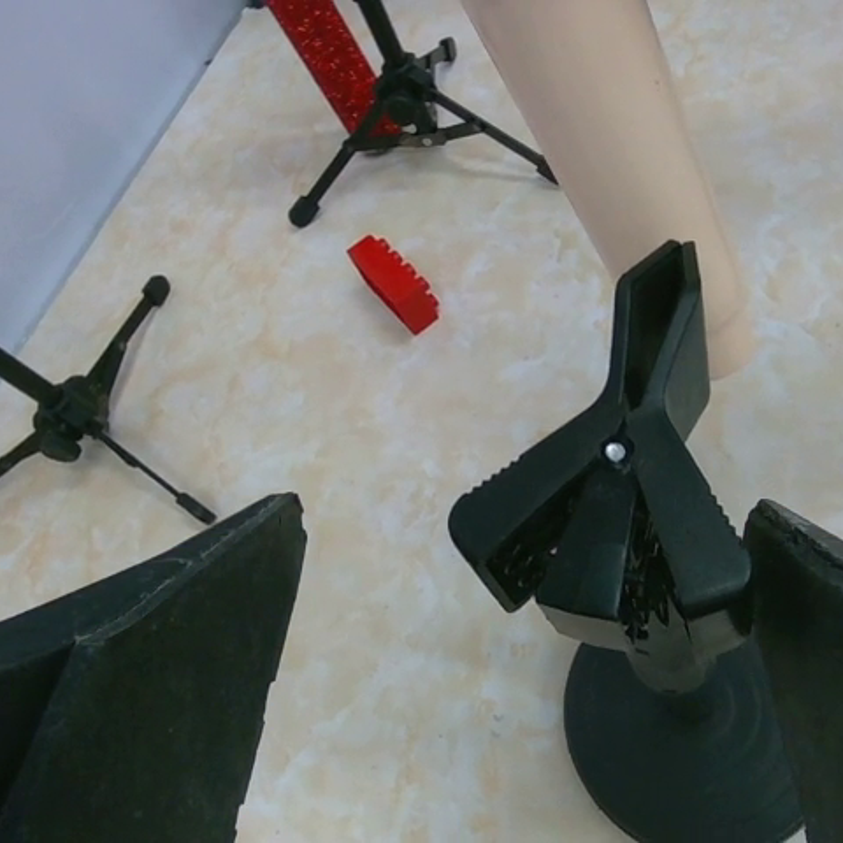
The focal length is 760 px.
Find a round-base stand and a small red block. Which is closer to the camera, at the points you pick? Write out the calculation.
Round-base stand: at (680, 759), depth ~ 30.3 cm
Small red block: at (401, 288), depth ~ 44.4 cm
Comparison: 30.3 < 44.4
Closer: round-base stand
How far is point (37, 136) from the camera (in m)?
0.598
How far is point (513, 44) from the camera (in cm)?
14.7
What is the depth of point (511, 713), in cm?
33.6
